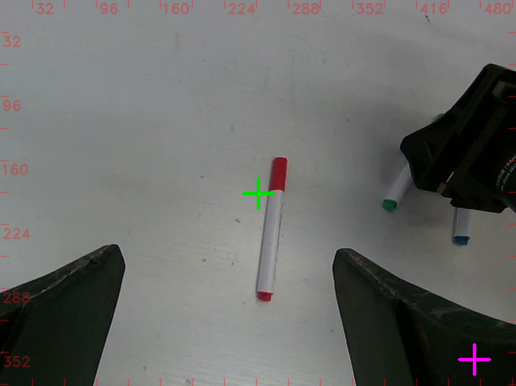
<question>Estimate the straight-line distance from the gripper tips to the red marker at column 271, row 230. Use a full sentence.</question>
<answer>Right now, the red marker at column 271, row 230 is 18.0 cm from the gripper tips.</answer>
